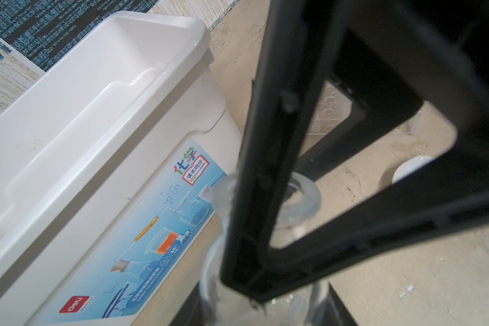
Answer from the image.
To have my jaws aim straight at the white bin @ (98, 162), which way in my camera view: up or down?
A: down B: up
-> B
sideways offset the white bin @ (98, 162) vs gripper
A: right 4in B: left 4in
-> B
what is distance of the white bin @ (98, 162) to the camera
A: 3in B: 11in C: 1in D: 5in
-> D
